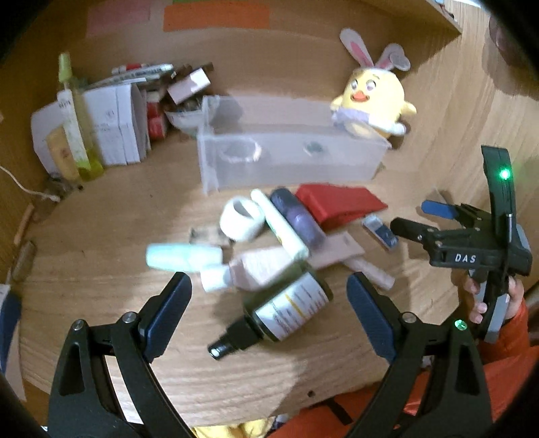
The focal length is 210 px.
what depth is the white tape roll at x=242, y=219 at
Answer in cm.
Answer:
It's roughly 17.9 centimeters from the lens.
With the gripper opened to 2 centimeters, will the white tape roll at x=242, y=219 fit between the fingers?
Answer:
nope
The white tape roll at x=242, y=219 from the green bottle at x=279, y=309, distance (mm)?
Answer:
87 millimeters
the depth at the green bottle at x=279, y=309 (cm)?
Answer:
I'd estimate 11.6 centimeters.
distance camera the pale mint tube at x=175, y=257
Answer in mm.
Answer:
I'd say 164 millimeters.
